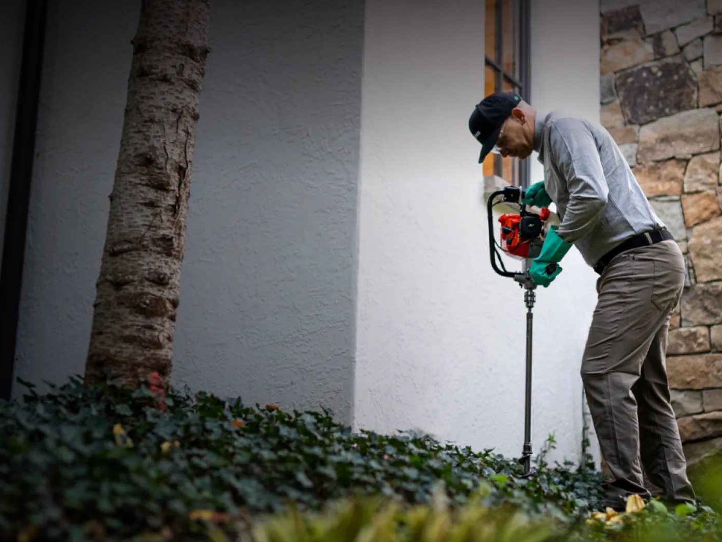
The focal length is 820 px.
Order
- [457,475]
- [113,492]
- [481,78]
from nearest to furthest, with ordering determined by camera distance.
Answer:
[113,492], [457,475], [481,78]

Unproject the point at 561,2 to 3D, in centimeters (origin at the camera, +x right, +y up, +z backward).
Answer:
(132, 177, -543)

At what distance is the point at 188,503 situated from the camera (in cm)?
169

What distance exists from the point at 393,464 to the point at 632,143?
3.66 meters

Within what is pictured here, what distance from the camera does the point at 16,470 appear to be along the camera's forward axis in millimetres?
1649

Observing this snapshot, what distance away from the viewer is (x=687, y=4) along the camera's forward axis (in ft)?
17.1

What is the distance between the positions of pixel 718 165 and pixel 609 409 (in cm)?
258

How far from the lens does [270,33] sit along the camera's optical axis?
3542mm

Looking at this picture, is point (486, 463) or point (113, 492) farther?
point (486, 463)

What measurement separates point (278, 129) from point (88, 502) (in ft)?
6.98

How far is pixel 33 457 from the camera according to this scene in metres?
1.66

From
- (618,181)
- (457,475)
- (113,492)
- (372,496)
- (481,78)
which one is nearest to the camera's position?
(113,492)

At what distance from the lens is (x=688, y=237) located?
5020 mm

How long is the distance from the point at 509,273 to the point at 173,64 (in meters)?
1.71

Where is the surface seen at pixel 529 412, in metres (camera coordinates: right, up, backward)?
(0.73, -0.61, -3.55)

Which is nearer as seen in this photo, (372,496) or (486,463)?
(372,496)

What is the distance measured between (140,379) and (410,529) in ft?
3.80

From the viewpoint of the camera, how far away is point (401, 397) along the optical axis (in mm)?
3477

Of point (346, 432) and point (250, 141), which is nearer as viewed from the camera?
point (346, 432)

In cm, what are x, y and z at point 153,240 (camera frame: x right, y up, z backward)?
(-64, 9, -256)

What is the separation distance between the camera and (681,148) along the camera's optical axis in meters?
5.14

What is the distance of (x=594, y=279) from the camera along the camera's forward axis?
5.51 m

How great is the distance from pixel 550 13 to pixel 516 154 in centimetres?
241
